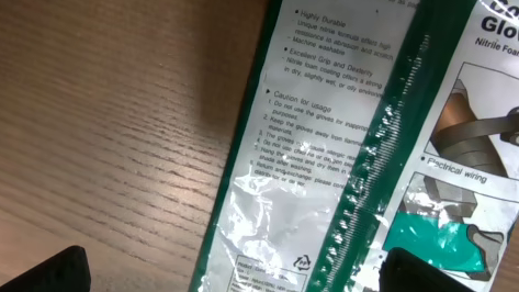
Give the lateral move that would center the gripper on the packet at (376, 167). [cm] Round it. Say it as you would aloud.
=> right: six centimetres
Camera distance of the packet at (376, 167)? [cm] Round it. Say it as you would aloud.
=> sixteen centimetres
